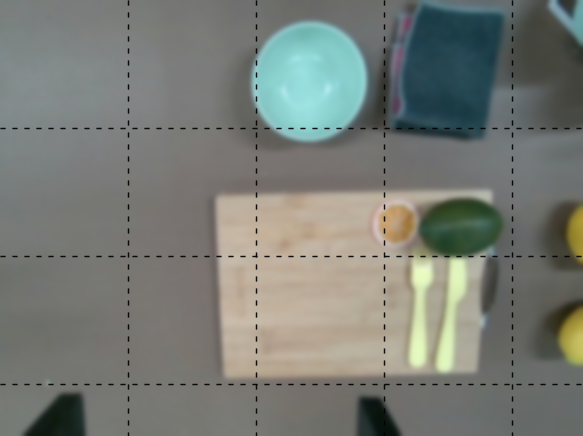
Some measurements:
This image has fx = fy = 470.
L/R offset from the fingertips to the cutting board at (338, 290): 0.117 m to the right
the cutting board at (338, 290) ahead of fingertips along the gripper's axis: 0.405 m
